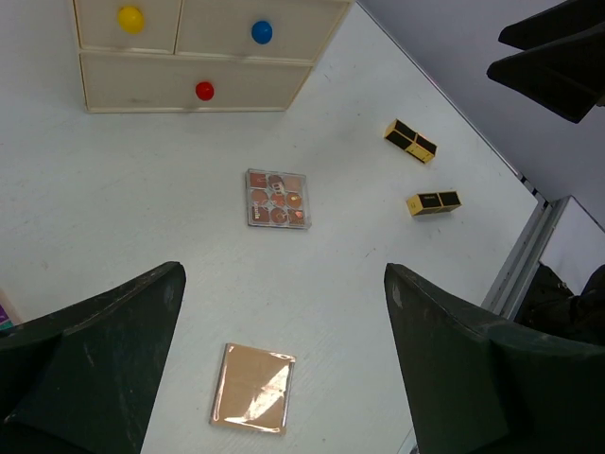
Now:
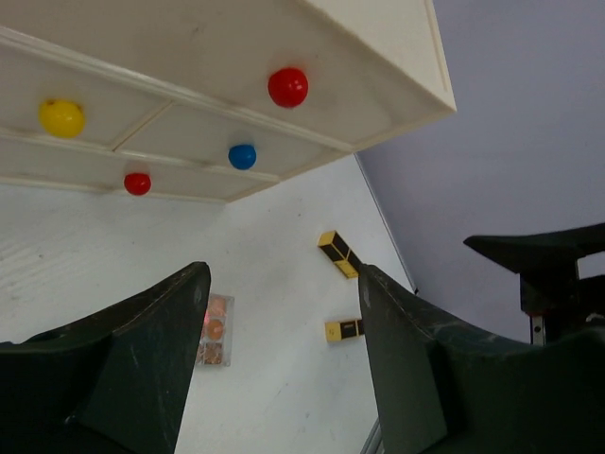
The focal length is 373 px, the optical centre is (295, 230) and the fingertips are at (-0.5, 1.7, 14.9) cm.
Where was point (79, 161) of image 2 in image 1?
[160, 74]
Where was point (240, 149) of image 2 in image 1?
[258, 26]
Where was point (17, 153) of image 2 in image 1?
[123, 75]
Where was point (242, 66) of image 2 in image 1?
out of view
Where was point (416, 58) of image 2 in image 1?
out of view
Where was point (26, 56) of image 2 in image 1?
out of view
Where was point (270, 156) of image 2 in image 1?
[288, 29]
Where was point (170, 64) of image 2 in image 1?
out of view
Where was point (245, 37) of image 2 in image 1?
out of view
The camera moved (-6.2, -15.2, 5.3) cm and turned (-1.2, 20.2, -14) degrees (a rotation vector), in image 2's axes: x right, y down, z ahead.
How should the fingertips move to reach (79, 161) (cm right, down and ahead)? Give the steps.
Match in image 1: (160, 74)
Lens distortion: small
With the camera's turn undone = (160, 74) rotated by (1.2, -20.2, 14) degrees = (38, -21)
Disparity in y = -21 - 161 = -182 px
Pixels from centre = -21 - 230 = -251 px
Depth = (focal length · move down - pixels from centre · move ahead) / disparity = (373 · (-15.2) - (-251) · 5.3) / (-182) = (-5669.6 - (-1330.3)) / (-182) = -4339.3 / (-182) = 23.8 cm
Right of the camera ≈ -13.9 cm
Down from the camera ≈ -4.5 cm
Offset = (right, down, depth) - fingertips = (-13.9, -4.5, 23.8) - (-0.5, 1.7, 14.9) = (-13.4, -6.2, 8.9) cm
Between the fingers? no
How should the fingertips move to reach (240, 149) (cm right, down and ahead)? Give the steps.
Match in image 1: (258, 26)
Lens distortion: small
With the camera's turn undone = (258, 26) rotated by (1.2, -20.2, 14) degrees = (174, -21)
Disparity in y = -21 - 149 = -170 px
Pixels from centre = -21 - 230 = -251 px
Depth = (focal length · move down - pixels from centre · move ahead) / disparity = (373 · (-15.2) - (-251) · 5.3) / (-170) = (-5669.6 - (-1330.3)) / (-170) = -4339.3 / (-170) = 25.5 cm
Right of the camera = (x - centre x) · depth / focal length = (240 - 295) · 25.5 / 373 = -3.8 cm
Down from the camera = (y - centre y) · depth / focal length = (149 - 230) · 25.5 / 373 = -5.5 cm
Offset = (right, down, depth) - fingertips = (-3.8, -5.5, 25.5) - (-0.5, 1.7, 14.9) = (-3.3, -7.2, 10.6) cm
Between the fingers? no
